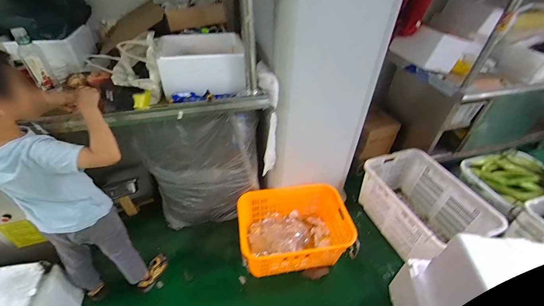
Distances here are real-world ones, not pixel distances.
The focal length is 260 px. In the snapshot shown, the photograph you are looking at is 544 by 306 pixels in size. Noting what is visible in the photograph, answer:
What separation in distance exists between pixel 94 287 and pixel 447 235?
2110mm

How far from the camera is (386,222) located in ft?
5.318

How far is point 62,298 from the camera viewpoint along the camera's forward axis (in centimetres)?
120.5

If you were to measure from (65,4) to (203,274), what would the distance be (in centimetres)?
156.3

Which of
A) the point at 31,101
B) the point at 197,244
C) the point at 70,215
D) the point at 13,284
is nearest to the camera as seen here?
the point at 31,101

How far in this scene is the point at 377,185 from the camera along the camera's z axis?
1.646 metres

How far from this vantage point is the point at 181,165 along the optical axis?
53.59 inches

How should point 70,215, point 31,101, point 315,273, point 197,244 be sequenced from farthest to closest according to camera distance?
point 197,244 > point 315,273 > point 70,215 > point 31,101

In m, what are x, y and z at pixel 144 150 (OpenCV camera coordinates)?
(-0.601, -0.010, 1.217)

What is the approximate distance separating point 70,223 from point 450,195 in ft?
6.590

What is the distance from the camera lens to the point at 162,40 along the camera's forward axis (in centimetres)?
115.4

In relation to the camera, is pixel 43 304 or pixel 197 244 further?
pixel 197 244

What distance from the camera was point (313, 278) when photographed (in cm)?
146.9

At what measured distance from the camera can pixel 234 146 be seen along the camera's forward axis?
4.202 ft

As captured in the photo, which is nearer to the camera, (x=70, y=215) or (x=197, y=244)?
(x=70, y=215)

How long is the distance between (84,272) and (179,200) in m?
0.534

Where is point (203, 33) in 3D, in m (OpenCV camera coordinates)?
(-0.313, -0.547, 1.181)

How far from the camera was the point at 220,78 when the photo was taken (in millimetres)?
1047

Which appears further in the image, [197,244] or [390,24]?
[197,244]

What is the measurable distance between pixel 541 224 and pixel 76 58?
2.555 m

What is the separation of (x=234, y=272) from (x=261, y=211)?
40.8cm

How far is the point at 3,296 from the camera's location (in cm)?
103.2

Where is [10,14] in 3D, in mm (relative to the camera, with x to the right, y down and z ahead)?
(-1035, -550, 1024)
